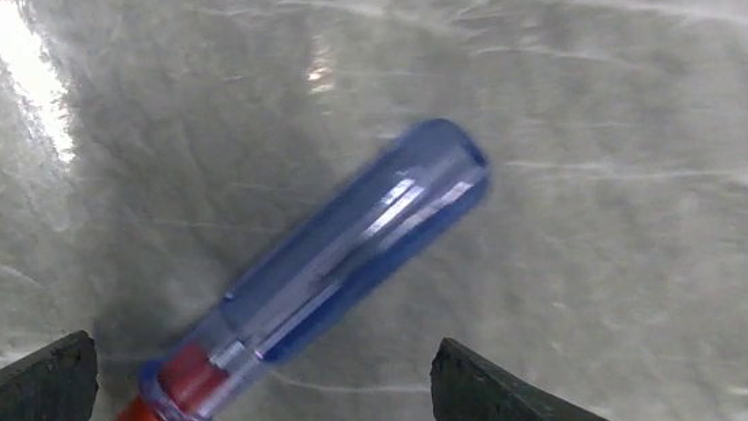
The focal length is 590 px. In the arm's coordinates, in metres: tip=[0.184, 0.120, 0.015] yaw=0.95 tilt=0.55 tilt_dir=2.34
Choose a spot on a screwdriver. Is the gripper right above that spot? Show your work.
Screwdriver: pixel (423, 181)
Going straight down, the gripper lands at: (263, 346)
Offset right in the image ≈ 0.034 m
Offset up in the image ≈ 0.043 m
Image right, in the arm's axes = (cos(yaw), sin(yaw)) = (cos(0.95), sin(0.95)) = (0.582, 0.813)
Image up, in the arm's axes = (-sin(yaw), cos(yaw)) = (-0.813, 0.582)
Move = offset right · image right + offset up · image up = 0.034 · (0.582, 0.813) + 0.043 · (-0.813, 0.582) = (-0.015, 0.053) m
Target = tip + move = (0.184, 0.120) + (-0.015, 0.053) = (0.169, 0.173) m
Length of the move = √((-0.015)² + 0.053²) = 0.055 m
Lined up (within 0.02 m)? 0.055 ≥ 0.02, so no
